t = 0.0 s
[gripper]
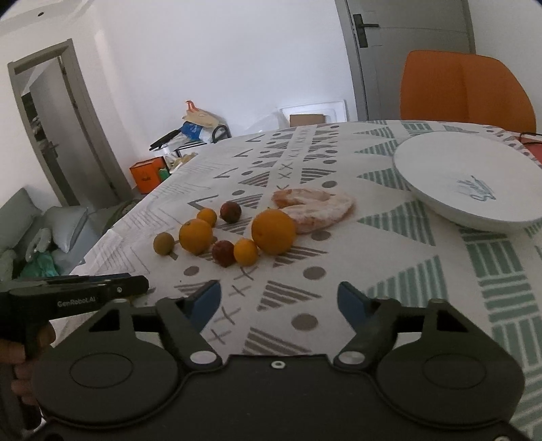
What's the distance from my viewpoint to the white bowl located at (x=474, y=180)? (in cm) about 24.5 cm
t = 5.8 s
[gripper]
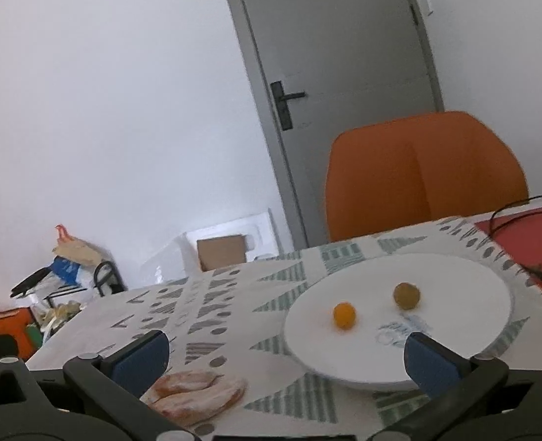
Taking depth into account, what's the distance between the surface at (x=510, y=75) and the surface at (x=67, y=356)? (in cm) about 139.4 cm
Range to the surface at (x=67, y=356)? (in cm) about 45.0 cm
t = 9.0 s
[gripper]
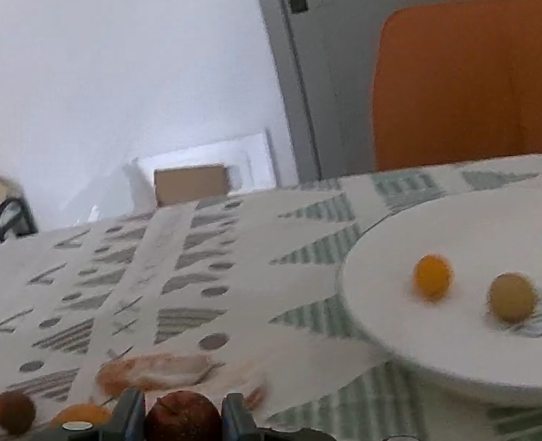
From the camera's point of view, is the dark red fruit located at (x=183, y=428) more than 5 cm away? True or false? true
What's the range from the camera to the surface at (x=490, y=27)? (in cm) about 76.3 cm
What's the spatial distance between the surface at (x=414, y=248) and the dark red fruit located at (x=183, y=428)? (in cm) about 25.3 cm
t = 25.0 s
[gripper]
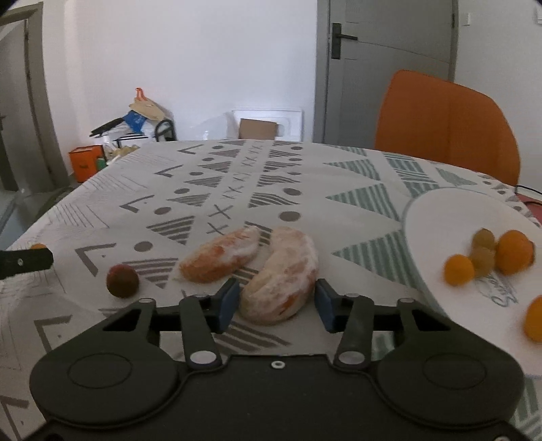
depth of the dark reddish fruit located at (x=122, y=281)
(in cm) about 15.3 cm
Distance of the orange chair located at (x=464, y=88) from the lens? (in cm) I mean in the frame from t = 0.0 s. about 53.9 cm
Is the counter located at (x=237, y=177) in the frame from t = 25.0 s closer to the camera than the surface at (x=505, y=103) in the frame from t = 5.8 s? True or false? true
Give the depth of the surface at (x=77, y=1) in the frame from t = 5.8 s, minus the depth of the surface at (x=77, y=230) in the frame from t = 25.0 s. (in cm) 139.5 cm
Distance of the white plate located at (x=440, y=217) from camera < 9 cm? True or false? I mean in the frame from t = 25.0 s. false
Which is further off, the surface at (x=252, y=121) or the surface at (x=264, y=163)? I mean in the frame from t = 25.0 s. the surface at (x=252, y=121)
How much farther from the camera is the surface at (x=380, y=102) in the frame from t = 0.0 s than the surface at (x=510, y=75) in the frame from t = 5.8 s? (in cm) 47.1 cm
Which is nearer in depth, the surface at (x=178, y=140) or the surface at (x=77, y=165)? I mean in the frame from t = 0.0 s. the surface at (x=178, y=140)
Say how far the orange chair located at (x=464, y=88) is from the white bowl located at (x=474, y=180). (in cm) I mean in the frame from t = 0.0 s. about 57.0 cm
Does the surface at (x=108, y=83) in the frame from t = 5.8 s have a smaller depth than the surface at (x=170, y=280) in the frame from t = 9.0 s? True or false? false
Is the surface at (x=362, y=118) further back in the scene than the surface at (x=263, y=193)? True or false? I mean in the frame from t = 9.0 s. true
